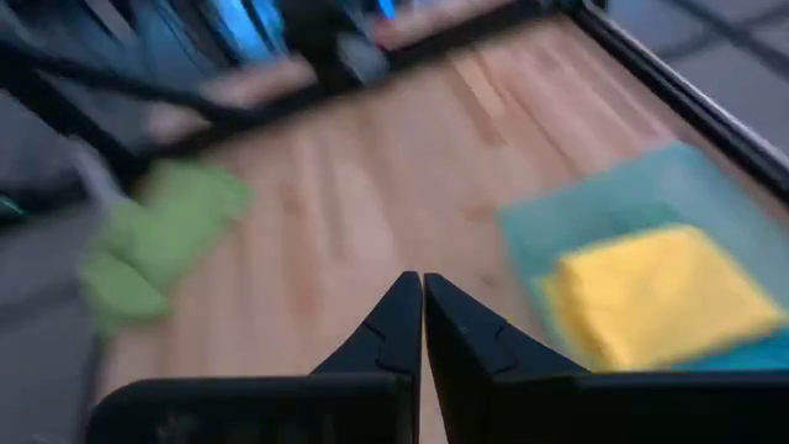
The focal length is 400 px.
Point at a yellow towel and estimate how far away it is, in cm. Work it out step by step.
Position in the image: (658, 301)
Edge pixels: (643, 234), (682, 358)
Size in pixels = sqrt((682 - 643)**2 + (358 - 234)**2) = 130 px
Actual size ~ 10.8 cm
Depth = focal length * actual size / size in pixels = 400 * 10.8 / 130 = 33.2 cm
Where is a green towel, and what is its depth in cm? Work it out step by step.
Position in the image: (160, 233)
Edge pixels: (97, 317), (209, 167)
Size in pixels = sqrt((209 - 97)**2 + (317 - 167)**2) = 187 px
Actual size ~ 25.0 cm
Depth = focal length * actual size / size in pixels = 400 * 25.0 / 187 = 53.5 cm
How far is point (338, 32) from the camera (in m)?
0.561
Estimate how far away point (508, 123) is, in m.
0.517
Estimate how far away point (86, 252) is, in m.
0.600
